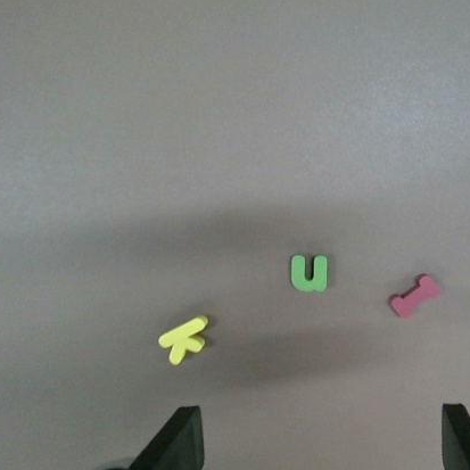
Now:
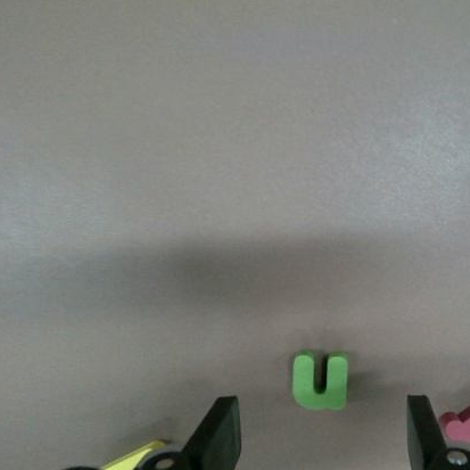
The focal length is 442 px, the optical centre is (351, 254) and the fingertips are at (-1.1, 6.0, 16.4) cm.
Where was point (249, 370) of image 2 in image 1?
[261, 267]
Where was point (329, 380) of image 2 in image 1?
[315, 271]
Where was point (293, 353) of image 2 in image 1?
[290, 254]
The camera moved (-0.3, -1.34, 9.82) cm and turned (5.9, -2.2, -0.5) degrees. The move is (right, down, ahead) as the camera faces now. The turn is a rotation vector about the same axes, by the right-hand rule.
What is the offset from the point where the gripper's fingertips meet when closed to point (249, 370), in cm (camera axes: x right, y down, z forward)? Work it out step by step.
In image 1: (261, 267)
Lens distortion: small
With the camera's turn undone = (261, 267) rotated by (-5.9, 2.2, 0.5) degrees = (278, 312)
Shift in y = 312 - 370 = -58 px
Pixels from centre = 312 - 254 = 58 px
Depth = (focal length * move down - pixels from centre * move ahead) / shift = (442 * (-1.34) - 58 * 9.82) / (-58) = (-592.28 - 569.56) / (-58) = -1161.84 / (-58) = 20.0 cm
Right of the camera = (x - centre x) * depth / focal length = (249 - 351) * 20.0 / 442 = -4.6 cm
Down from the camera = (y - centre y) * depth / focal length = (370 - 254) * 20.0 / 442 = 5.2 cm
Offset = (right, down, depth) - fingertips = (-4.6, 5.2, 20.0) - (-1.1, 6.0, 16.4) = (-3.5, -0.8, 3.6) cm
If I closed now, would that point be between the fingertips? no
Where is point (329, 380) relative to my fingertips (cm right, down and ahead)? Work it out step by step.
In image 1: (315, 271)
Lens distortion: small
With the camera's turn undone = (315, 271) rotated by (-5.9, 2.2, 0.5) degrees = (331, 317)
Shift in y = 317 - 380 = -63 px
Pixels from centre = 317 - 254 = 63 px
Depth = (focal length * move down - pixels from centre * move ahead) / shift = (442 * (-1.34) - 63 * 9.82) / (-63) = (-592.28 - 618.66) / (-63) = -1210.94 / (-63) = 19.2 cm
Right of the camera = (x - centre x) * depth / focal length = (329 - 351) * 19.2 / 442 = -1.0 cm
Down from the camera = (y - centre y) * depth / focal length = (380 - 254) * 19.2 / 442 = 5.5 cm
Offset = (right, down, depth) - fingertips = (-1.0, 5.5, 19.2) - (-1.1, 6.0, 16.4) = (0.1, -0.5, 2.8) cm
If I closed now, would that point be between the fingertips? no
